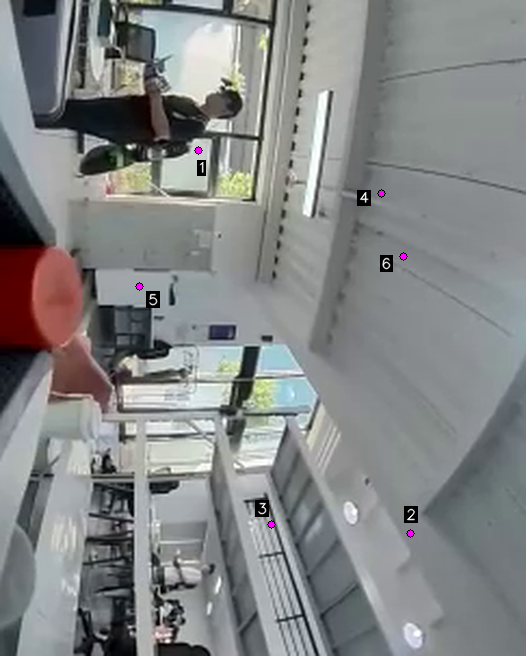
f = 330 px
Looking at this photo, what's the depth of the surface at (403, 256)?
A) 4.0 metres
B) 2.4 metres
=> B
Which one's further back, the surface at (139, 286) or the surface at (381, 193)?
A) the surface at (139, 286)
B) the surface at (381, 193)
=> A
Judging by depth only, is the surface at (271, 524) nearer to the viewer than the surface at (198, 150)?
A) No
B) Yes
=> A
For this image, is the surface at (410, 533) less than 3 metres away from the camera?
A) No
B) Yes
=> B
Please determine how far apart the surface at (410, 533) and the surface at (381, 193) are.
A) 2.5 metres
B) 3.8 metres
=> A
